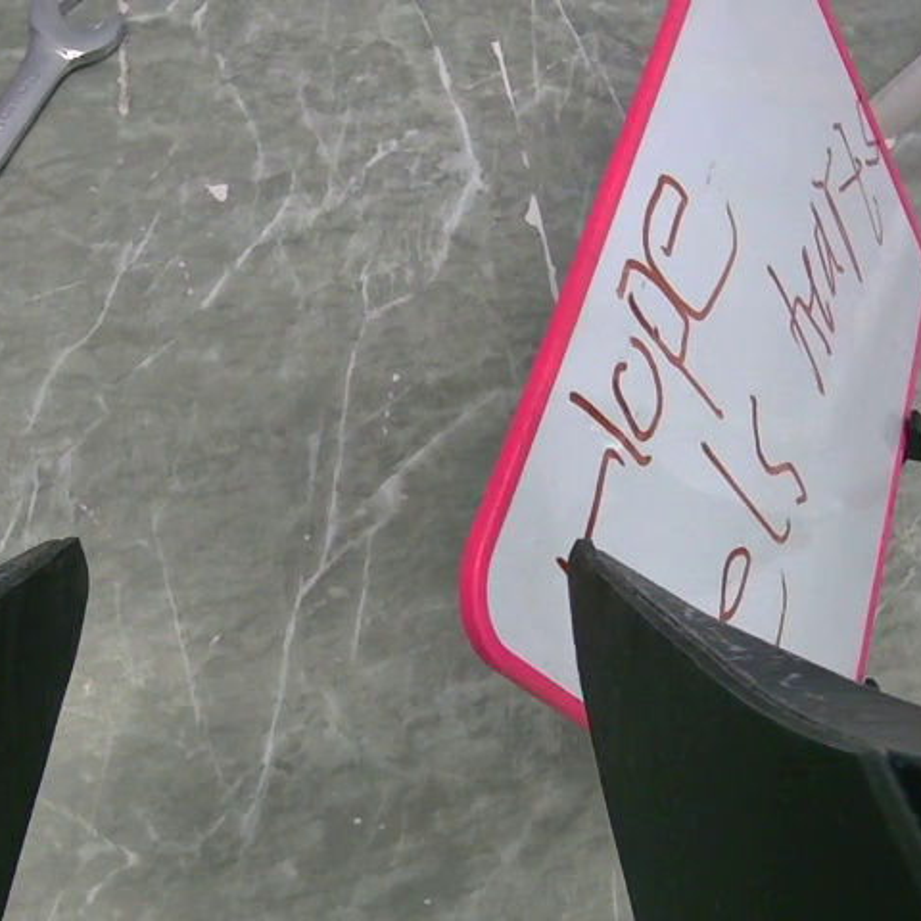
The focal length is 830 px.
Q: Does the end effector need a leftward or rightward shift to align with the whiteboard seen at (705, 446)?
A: Right
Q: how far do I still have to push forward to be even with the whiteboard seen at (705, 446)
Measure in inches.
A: 4.4 inches
